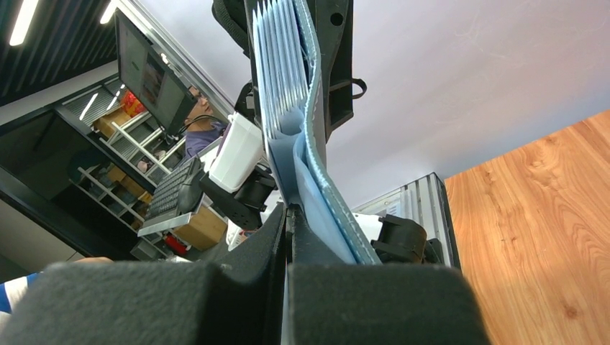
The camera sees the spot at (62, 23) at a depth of 309 cm.
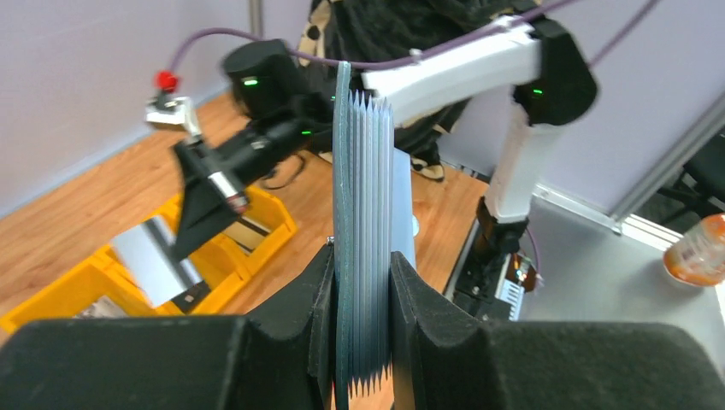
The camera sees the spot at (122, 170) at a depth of 73 cm.
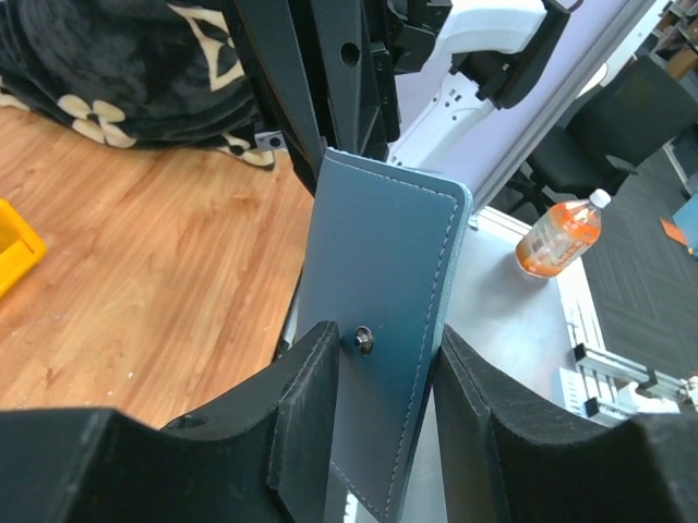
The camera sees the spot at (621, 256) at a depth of 295 cm.
